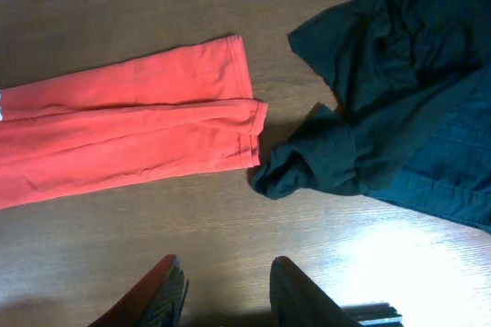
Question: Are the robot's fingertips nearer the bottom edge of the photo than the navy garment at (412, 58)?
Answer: yes

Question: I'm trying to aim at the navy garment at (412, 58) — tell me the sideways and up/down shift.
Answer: 228 millimetres right; 38 millimetres up

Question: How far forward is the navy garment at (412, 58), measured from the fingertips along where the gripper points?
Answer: 309 millimetres

